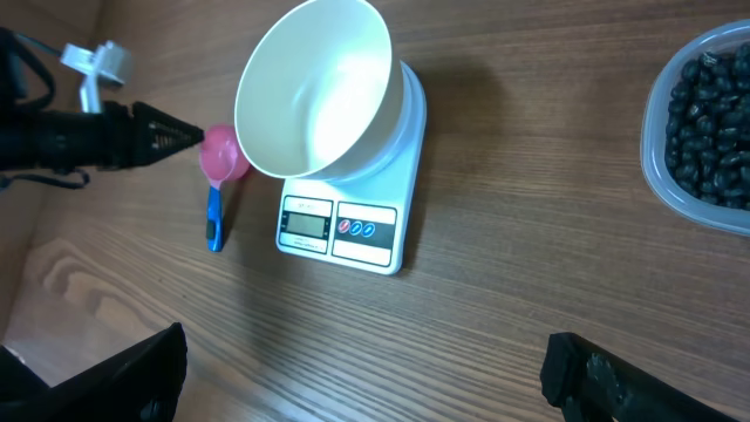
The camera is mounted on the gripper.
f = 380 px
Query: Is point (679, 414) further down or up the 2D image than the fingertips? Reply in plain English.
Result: In the 2D image, point (679, 414) appears further down.
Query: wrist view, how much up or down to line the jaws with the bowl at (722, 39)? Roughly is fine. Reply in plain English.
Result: The bowl at (722, 39) is 7 centimetres up.
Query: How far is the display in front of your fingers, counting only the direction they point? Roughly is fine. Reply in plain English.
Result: Looks like 29 centimetres.
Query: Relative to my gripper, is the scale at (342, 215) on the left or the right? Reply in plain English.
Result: Left, judging by the image.
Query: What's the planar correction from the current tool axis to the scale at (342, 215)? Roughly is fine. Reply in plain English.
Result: It's 3 centimetres left and 9 centimetres down in the gripper's frame.
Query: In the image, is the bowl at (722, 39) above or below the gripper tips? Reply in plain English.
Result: The bowl at (722, 39) appears above the gripper tips in the image.
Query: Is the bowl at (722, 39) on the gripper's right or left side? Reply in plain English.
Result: Right, that's it.
